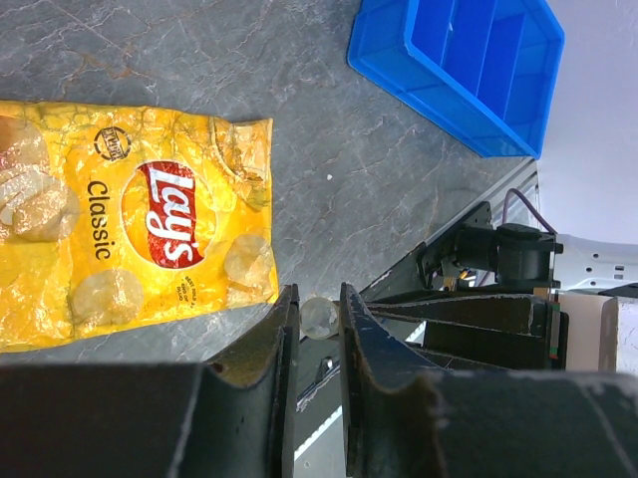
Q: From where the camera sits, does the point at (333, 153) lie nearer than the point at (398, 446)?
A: No
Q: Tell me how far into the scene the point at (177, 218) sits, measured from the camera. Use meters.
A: 0.309 metres
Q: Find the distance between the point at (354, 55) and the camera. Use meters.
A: 0.412 metres
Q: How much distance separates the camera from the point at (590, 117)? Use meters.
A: 0.668 metres
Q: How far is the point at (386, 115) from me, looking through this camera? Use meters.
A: 0.474 metres
